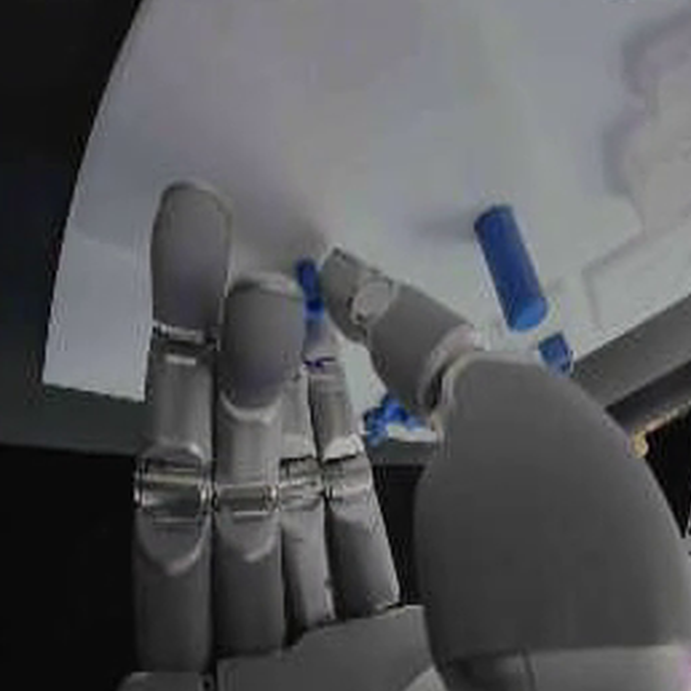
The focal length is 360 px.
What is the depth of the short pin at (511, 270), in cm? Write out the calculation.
Actual span ≈ 4.3 cm
Endpoints: (489, 207), (532, 328)
Span in pixels = √((532 - 489)² + (328 - 207)²) = 128 px
Depth = focal length · actual span / span in pixels = 360 · 4.3 / 128 = 12.1 cm
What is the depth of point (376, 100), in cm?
9.8
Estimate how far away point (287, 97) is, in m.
0.089
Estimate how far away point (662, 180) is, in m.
0.148
